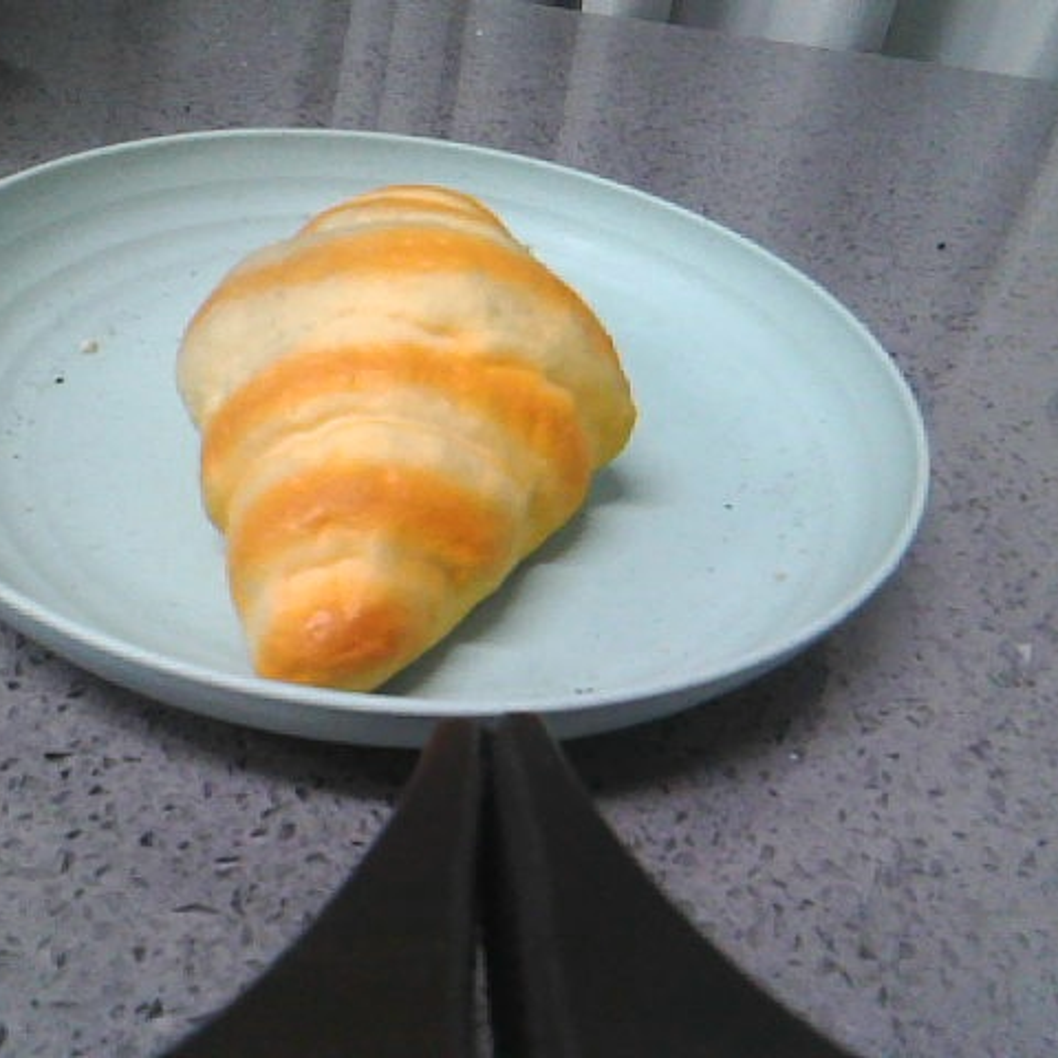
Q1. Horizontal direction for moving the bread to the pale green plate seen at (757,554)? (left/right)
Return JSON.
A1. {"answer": "right"}

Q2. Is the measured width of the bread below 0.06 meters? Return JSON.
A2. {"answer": false}

